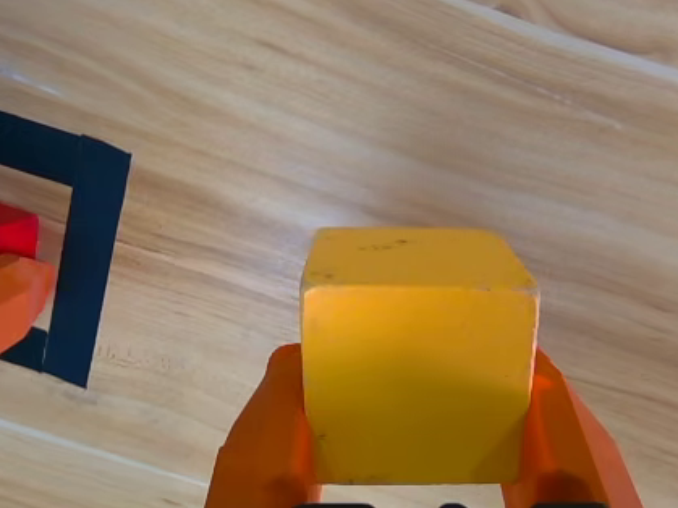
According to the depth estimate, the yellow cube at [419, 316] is 113 mm from the camera.
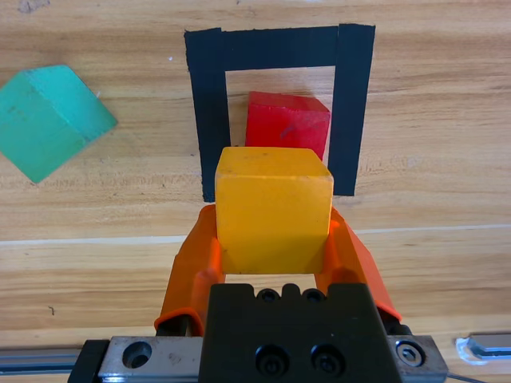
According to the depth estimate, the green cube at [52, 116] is 146 mm from the camera.
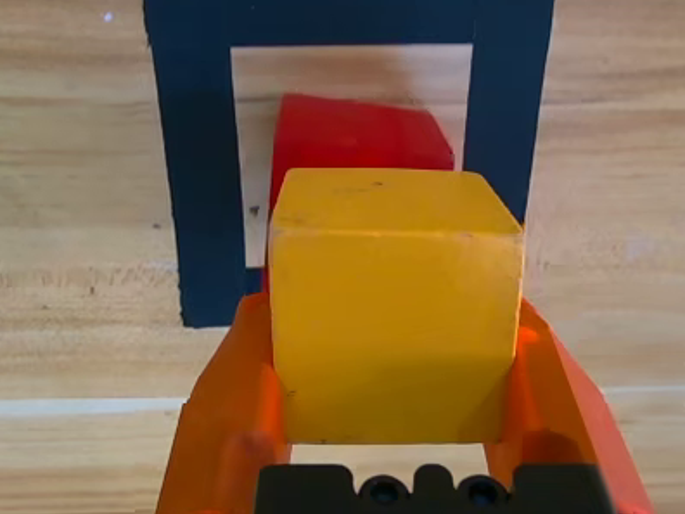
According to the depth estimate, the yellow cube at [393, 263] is 113 mm from the camera.
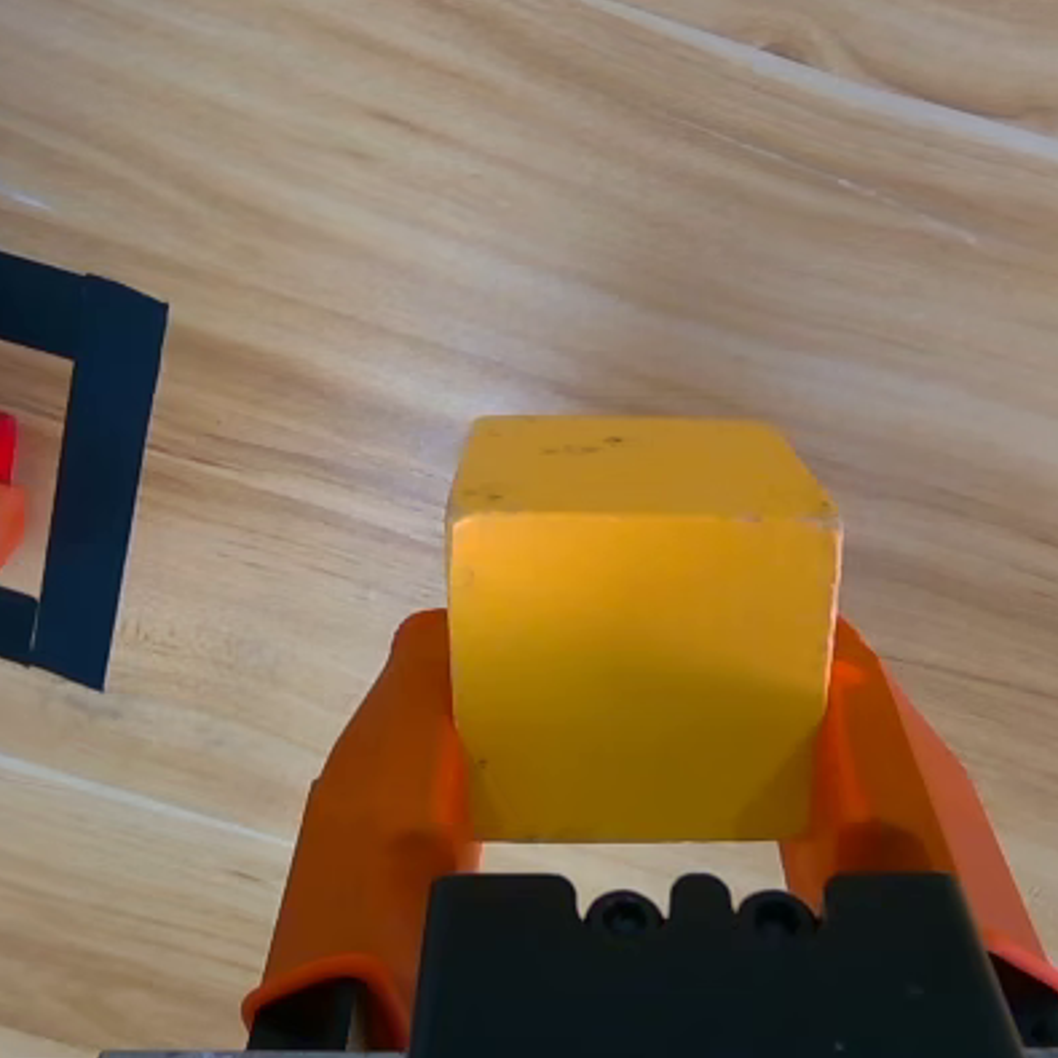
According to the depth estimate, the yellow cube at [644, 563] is 113 mm from the camera.
